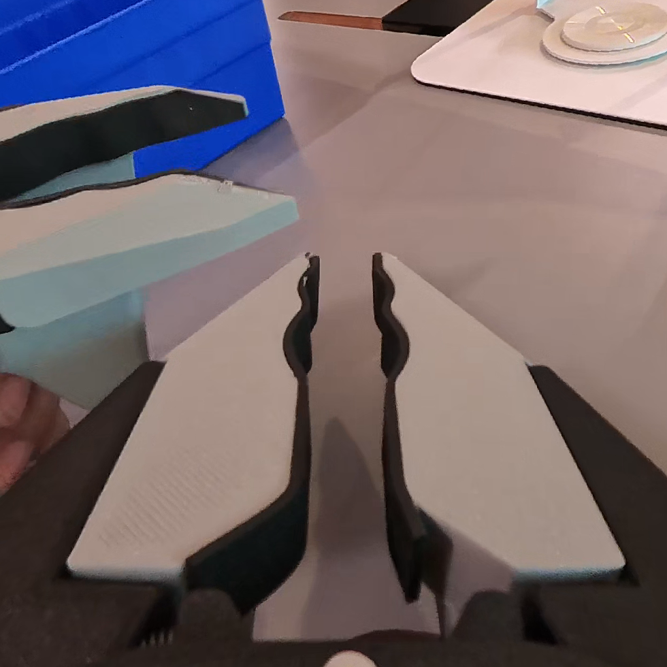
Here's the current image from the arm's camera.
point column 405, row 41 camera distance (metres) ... 0.418
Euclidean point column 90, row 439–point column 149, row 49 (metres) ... 0.277
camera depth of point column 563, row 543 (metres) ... 0.067
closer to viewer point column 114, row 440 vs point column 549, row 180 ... point column 114, row 440
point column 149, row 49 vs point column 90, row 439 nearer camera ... point column 90, row 439
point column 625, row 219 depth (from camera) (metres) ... 0.238
